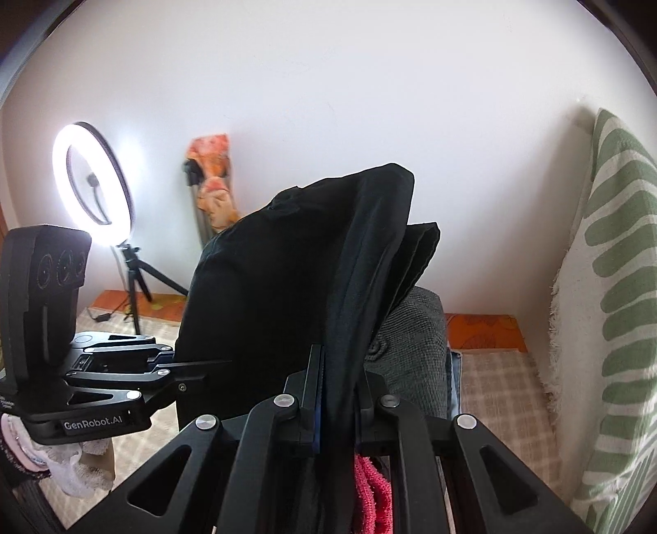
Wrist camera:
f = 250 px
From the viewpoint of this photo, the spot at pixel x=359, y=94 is 24 cm away.
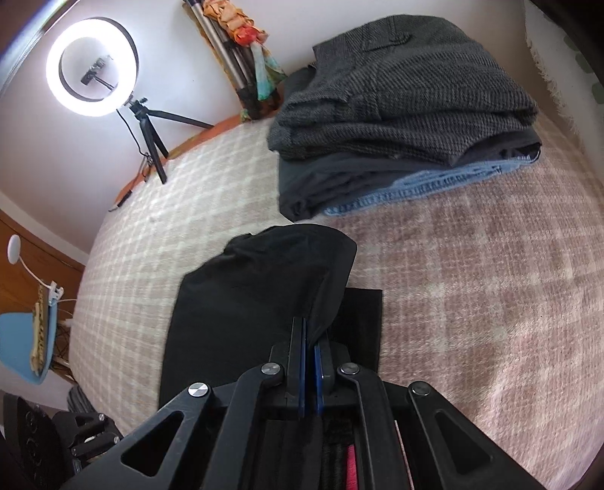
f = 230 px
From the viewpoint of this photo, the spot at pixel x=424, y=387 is 6 cm away.
